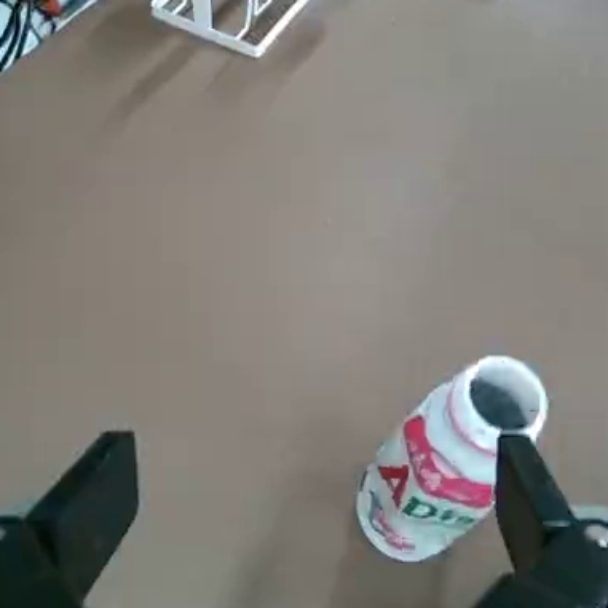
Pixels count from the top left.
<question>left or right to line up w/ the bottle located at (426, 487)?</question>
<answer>right</answer>
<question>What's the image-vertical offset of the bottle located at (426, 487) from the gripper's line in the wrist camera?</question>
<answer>down by 7.9 cm</answer>
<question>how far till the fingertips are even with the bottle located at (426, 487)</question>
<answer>12.2 cm</answer>
